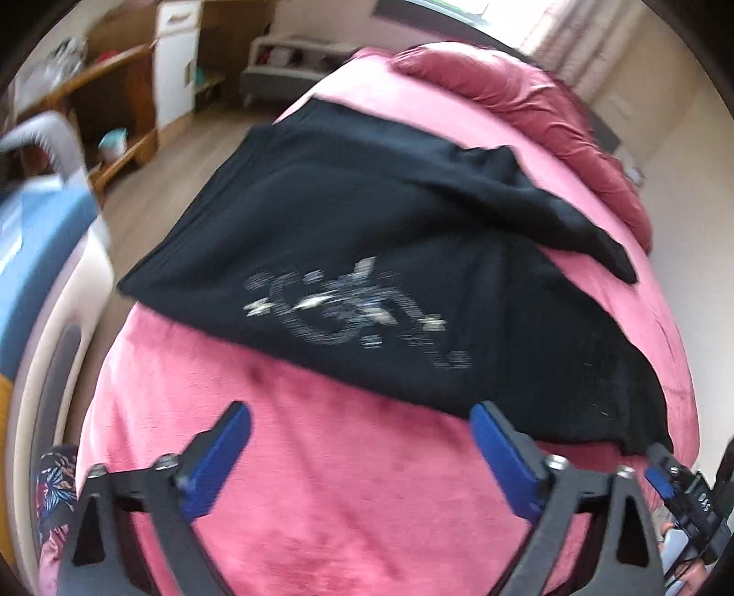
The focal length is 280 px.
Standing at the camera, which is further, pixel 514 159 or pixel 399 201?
pixel 514 159

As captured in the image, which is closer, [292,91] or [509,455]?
[509,455]

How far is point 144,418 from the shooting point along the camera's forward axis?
0.402 feet

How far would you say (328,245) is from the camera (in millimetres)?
197

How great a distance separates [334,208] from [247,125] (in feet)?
4.289

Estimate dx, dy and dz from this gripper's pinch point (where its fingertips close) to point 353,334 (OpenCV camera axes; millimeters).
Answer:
(-4, -26, 44)

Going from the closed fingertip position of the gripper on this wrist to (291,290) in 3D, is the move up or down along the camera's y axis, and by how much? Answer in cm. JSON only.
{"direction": "up", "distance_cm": 5.3}

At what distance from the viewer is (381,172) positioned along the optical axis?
0.236m

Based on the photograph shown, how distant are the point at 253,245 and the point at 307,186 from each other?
0.247ft

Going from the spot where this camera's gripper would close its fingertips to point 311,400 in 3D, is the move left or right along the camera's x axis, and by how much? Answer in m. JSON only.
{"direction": "left", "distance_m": 0.029}

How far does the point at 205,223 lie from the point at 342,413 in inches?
6.73

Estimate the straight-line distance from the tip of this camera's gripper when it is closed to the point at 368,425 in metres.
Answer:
0.040

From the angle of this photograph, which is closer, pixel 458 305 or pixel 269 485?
pixel 269 485

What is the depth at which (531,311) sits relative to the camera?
0.233m

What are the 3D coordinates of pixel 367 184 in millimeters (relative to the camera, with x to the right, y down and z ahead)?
(5, -118, 227)

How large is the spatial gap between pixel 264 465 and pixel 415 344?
119mm

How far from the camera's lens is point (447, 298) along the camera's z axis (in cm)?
20.8

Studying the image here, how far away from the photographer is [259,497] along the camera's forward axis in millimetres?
122

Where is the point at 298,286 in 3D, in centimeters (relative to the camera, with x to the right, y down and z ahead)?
(-4.0, -2.1, 17.8)

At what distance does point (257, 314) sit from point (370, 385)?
3.13 inches

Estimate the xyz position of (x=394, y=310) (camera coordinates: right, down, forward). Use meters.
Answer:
(0.022, -0.006, 0.190)

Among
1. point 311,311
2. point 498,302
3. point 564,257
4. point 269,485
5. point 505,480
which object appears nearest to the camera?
point 505,480

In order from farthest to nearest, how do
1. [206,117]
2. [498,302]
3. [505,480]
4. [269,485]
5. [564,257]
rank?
[206,117]
[564,257]
[498,302]
[269,485]
[505,480]

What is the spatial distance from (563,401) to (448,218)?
20.0 centimetres

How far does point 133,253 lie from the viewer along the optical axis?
605 millimetres

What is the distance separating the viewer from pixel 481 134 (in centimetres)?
50.7

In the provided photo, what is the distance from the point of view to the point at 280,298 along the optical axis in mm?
171
